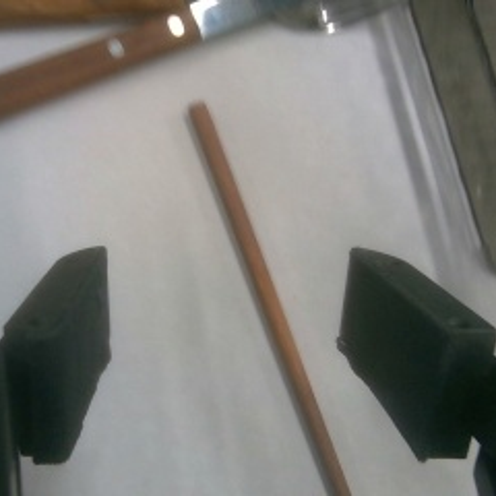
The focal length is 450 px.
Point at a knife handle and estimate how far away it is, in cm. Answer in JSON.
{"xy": [1, 96], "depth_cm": 17.0}
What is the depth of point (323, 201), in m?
0.191
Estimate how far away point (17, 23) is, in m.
0.183
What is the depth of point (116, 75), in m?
0.189
